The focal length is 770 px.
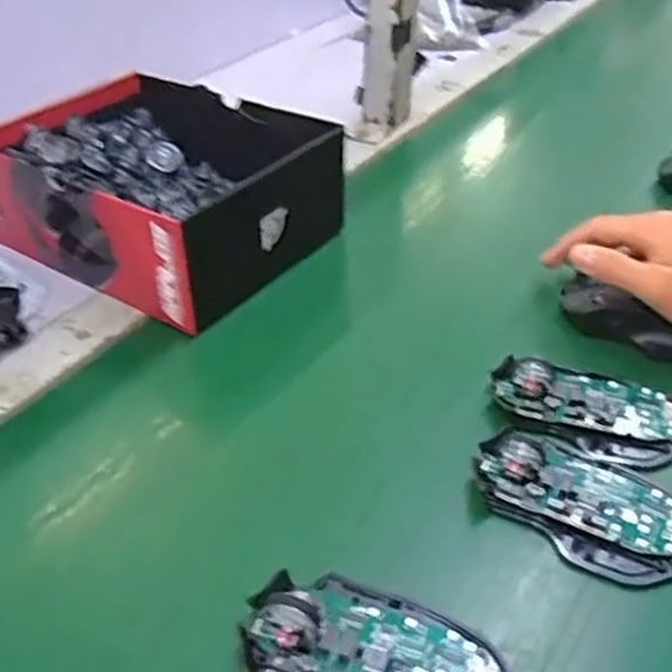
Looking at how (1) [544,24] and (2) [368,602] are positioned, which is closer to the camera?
(2) [368,602]

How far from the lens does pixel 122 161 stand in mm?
669

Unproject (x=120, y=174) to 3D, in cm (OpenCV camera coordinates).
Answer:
(-18.7, -14.0, 65.7)

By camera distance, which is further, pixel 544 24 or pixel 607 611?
pixel 544 24

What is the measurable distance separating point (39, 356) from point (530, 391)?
31.8 cm

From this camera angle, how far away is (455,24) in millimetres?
1026

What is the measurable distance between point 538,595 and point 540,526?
0.135ft

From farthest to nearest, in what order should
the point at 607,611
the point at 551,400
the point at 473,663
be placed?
the point at 551,400 → the point at 607,611 → the point at 473,663

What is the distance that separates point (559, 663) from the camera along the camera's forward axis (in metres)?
0.35

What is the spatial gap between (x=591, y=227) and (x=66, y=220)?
39.3 cm

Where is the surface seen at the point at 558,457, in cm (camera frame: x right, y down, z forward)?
(12.5, 6.9, 44.0)

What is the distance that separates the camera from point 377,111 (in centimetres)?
79.1

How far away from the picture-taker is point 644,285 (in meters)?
0.49

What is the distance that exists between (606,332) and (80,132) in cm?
45.2

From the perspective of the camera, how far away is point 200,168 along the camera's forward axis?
68.6 cm

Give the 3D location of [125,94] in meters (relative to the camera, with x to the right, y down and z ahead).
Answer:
(-0.192, -0.220, 0.691)

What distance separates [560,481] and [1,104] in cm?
76.8

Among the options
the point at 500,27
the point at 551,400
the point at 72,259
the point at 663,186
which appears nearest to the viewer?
the point at 551,400

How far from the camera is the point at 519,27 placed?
106.7 cm

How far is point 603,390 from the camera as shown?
1.576 feet

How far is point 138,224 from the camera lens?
49.8 cm

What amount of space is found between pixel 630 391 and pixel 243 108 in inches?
14.90

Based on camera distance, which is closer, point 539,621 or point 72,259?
point 539,621
